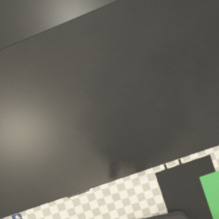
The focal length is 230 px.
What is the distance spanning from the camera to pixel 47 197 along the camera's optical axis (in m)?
0.240

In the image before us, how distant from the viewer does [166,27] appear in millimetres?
266

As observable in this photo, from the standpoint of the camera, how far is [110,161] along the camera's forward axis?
24.4 cm

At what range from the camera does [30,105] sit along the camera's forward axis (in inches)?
10.12

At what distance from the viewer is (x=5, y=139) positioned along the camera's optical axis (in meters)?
0.252

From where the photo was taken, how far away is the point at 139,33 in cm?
26.6

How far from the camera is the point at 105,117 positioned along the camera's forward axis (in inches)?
9.92

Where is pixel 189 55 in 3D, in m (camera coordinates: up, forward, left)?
(0.057, 0.260, -0.088)

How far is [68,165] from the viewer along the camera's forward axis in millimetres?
245

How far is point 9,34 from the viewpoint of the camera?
42.07 inches
